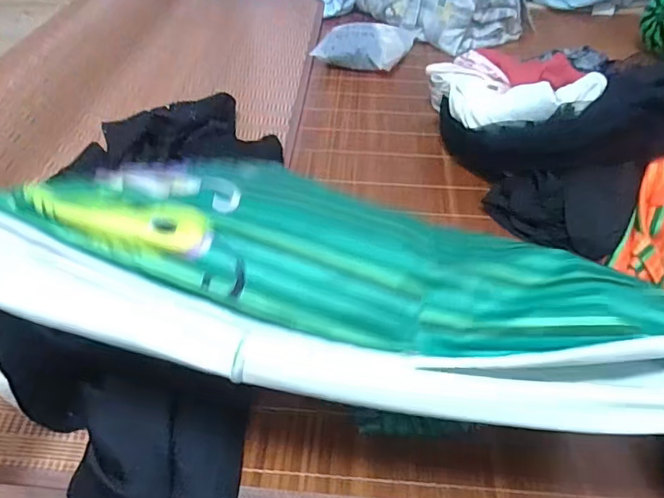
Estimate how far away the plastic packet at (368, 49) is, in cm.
100.6
